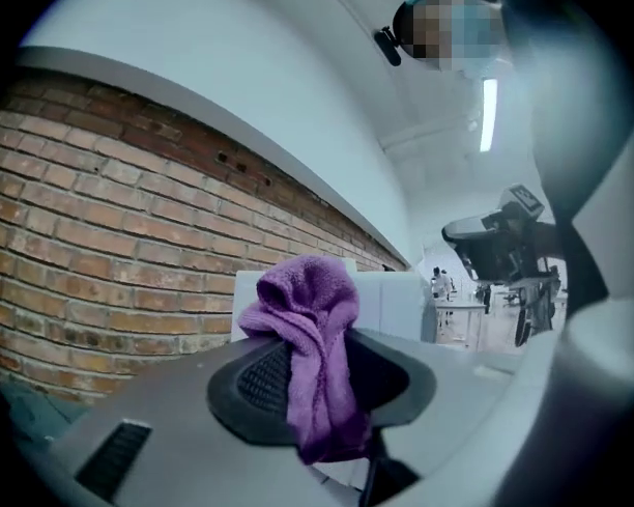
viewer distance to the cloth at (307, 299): 9.9 cm
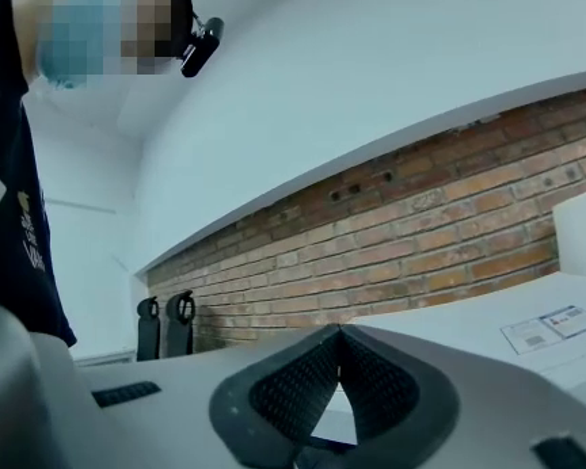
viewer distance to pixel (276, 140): 72.1 cm
